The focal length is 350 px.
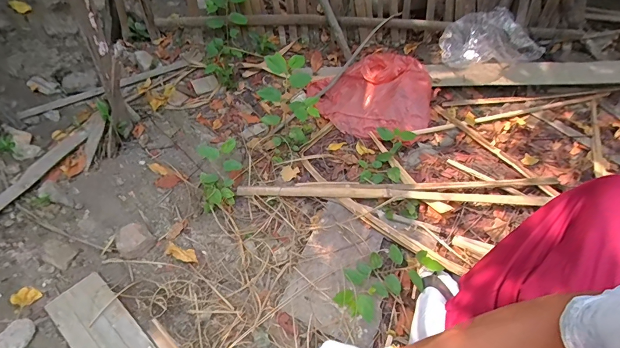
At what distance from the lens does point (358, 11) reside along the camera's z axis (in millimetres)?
1291

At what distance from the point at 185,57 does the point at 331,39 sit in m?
0.541

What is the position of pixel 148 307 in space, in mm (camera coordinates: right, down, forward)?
(-340, 280, 743)

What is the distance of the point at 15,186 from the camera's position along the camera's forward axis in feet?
2.881

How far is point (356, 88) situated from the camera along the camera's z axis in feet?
3.823

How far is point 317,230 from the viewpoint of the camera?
0.865 meters

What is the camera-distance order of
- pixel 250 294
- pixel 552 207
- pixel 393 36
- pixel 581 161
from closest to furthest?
1. pixel 552 207
2. pixel 250 294
3. pixel 581 161
4. pixel 393 36

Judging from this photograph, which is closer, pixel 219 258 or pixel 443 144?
pixel 219 258

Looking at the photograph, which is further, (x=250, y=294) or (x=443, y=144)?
(x=443, y=144)

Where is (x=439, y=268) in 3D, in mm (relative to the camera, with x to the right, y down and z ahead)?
(287, 210, 775)

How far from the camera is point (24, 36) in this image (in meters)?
1.168

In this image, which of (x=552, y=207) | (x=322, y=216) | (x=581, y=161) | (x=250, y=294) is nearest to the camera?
(x=552, y=207)

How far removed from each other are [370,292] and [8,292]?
0.749 m

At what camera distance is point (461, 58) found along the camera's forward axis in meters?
1.176

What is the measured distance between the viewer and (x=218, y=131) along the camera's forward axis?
113.3 centimetres

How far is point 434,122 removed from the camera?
1.142 meters

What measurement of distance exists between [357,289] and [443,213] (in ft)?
1.054

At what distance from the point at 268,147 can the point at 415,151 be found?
17.46 inches

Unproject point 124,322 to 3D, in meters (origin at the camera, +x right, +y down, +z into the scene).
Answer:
(-0.377, 0.302, 0.721)

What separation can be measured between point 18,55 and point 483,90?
1496 mm

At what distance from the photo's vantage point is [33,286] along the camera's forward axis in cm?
74.9

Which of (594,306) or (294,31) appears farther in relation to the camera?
(294,31)

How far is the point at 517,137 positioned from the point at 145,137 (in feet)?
3.710
